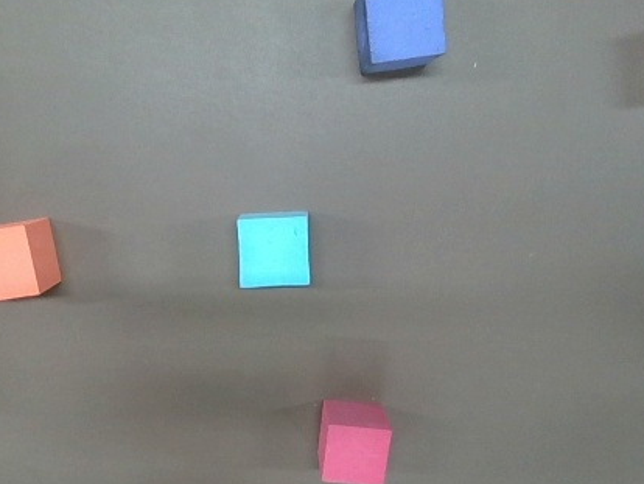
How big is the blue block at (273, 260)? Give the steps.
Real size ~ 6.1 cm
Edge pixels: (272, 214), (275, 286)
Size in the image = sqrt((275 - 272)**2 + (286 - 214)**2) = 72 px
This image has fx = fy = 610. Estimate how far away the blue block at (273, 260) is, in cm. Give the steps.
Distance = focal length * real size / size in the image = 610 * 6.1 / 72 = 51.7 cm
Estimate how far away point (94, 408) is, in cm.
62.3
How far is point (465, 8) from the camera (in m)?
0.51
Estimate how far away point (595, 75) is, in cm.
51.8
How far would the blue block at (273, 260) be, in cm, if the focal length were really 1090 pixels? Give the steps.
Distance = focal length * real size / size in the image = 1090 * 6.1 / 72 = 92.3 cm
